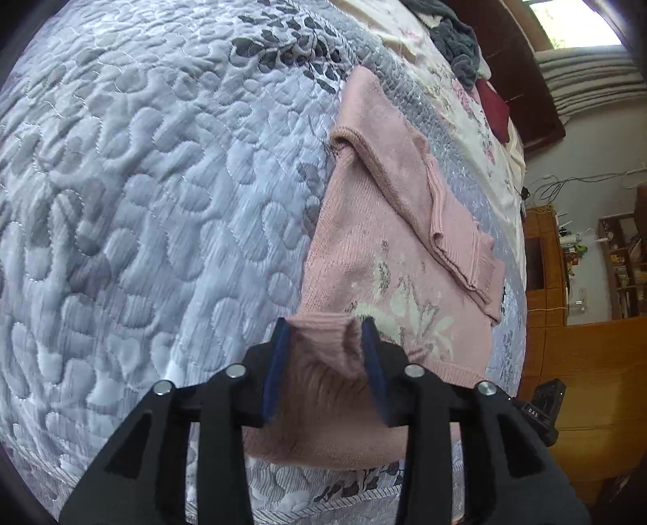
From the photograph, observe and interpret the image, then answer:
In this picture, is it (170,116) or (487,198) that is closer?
(170,116)

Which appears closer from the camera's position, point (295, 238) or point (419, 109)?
point (295, 238)

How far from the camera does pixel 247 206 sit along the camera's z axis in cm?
13.8

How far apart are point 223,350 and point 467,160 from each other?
62.0 cm

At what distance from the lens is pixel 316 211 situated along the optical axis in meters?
0.17

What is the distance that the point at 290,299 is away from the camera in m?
0.15

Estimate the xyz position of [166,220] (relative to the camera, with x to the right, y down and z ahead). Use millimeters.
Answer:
(-78, -22, 104)

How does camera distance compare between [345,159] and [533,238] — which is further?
[533,238]

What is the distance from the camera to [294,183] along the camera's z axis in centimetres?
16.5

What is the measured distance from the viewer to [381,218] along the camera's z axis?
225 mm

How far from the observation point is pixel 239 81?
144mm

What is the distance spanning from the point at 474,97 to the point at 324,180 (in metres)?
1.05

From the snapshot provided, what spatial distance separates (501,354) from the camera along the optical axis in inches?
17.80

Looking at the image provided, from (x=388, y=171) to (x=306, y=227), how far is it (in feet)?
0.40

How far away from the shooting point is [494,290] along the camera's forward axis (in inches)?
17.03

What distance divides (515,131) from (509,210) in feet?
2.77

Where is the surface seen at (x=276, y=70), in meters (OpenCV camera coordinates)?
(-0.044, -0.177, 0.171)
